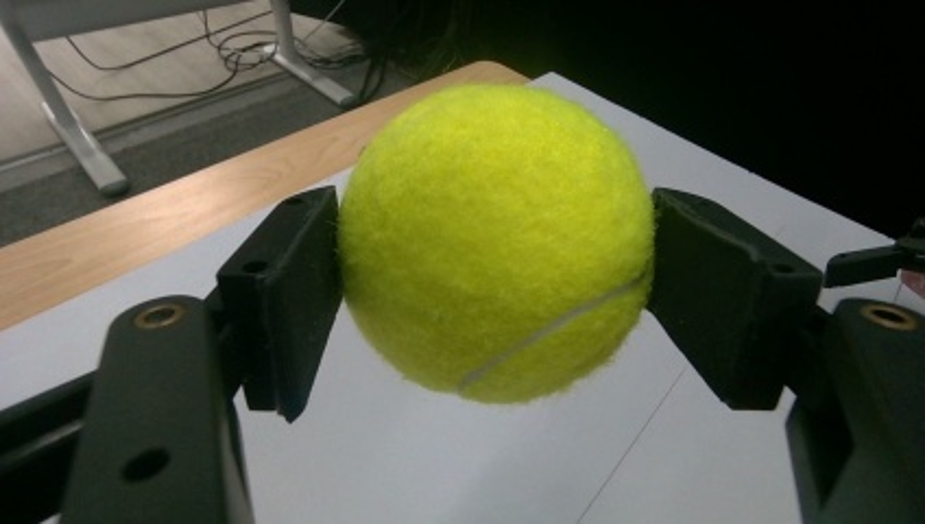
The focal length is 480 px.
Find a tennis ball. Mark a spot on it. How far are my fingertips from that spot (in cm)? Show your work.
Where the fingertips would meet: pixel (482, 241), depth ≈ 10.8 cm
Tennis ball: pixel (496, 239), depth ≈ 8.7 cm
Forward = object depth − fingertip depth = 8.7 − 10.8 = -2.1 cm
Right of the fingertips ≈ 0.2 cm
Down from the fingertips ≈ 0.0 cm
Distance = √(forward² + right² + down²) = √((-2.1)² + 0.2² + 0.0²) = 2.1 cm
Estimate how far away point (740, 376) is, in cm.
8.3
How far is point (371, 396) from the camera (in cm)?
26.7
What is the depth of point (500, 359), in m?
0.095
